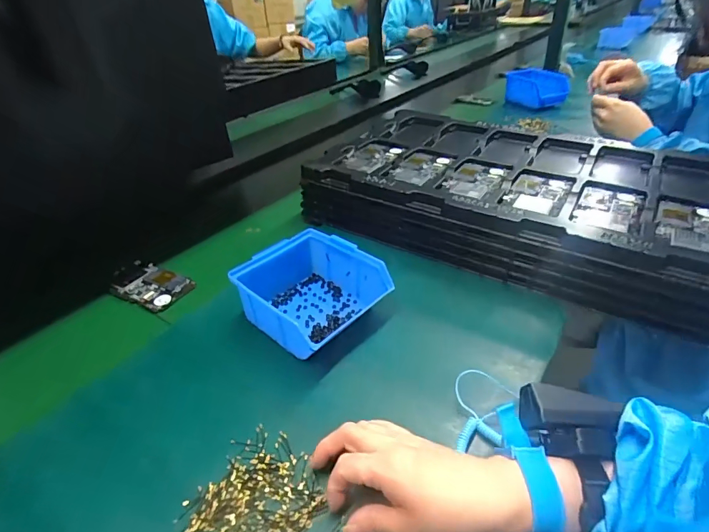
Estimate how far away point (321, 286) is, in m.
0.415
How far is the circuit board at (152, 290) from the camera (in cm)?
54.1
